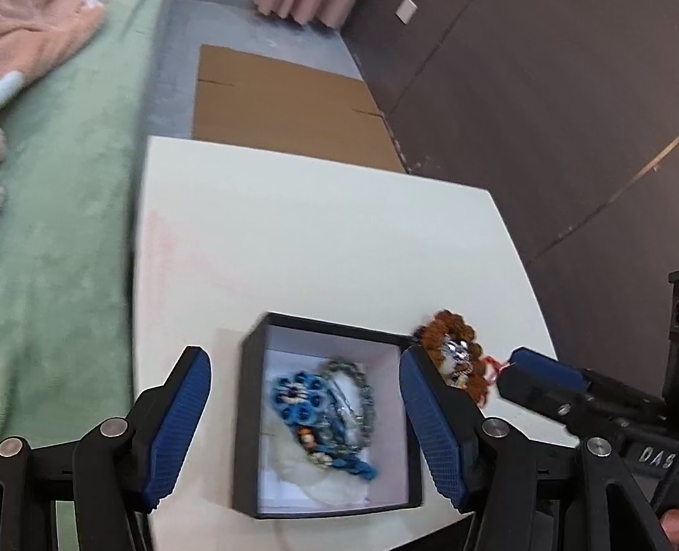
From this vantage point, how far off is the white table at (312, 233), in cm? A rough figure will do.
About 33 cm from the camera.
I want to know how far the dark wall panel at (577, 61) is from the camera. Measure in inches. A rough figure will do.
I'd estimate 25 in.
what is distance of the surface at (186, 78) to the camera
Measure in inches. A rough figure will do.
39 in from the camera.
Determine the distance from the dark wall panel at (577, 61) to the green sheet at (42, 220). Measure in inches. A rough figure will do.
That's roughly 38 in.
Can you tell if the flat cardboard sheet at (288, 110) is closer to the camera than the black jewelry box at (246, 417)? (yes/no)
no
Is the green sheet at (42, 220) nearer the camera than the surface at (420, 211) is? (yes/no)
yes
